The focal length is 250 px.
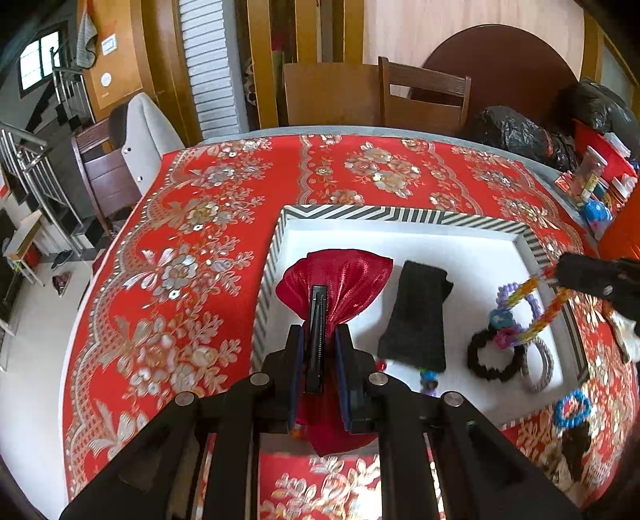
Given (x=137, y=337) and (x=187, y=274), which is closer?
(x=137, y=337)

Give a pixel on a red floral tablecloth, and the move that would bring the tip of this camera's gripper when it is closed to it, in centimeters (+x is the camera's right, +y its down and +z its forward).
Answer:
[192,248], offset (-15.7, -6.0, 14.3)

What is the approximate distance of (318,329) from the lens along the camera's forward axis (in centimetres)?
11.6

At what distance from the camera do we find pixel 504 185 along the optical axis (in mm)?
376

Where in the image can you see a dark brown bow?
(572, 448)

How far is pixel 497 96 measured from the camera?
67.7 cm

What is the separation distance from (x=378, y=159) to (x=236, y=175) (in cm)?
24.8

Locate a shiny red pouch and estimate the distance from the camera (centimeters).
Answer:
(340, 276), 12.8 centimeters

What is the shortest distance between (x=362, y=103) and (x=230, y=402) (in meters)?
0.988

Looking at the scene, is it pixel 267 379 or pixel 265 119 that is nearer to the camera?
pixel 267 379

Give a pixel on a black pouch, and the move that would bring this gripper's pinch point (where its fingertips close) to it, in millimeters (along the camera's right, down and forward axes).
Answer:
[416,316], offset (75, 2, 49)

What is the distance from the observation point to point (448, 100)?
726 mm

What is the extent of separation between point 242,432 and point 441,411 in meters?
0.061

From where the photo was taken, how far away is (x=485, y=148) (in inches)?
19.65

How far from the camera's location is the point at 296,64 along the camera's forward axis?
67.3cm

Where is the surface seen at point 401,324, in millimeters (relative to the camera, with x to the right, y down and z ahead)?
(61, 42, 176)

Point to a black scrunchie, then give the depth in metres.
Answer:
(494, 360), 0.179 metres

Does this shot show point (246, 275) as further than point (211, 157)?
No

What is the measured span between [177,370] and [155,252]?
0.553 feet

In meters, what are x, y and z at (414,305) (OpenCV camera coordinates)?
(0.076, 0.029, 0.187)

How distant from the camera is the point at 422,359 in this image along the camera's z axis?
16.1 centimetres

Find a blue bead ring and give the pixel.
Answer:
[572, 408]

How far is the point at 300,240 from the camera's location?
0.887 feet
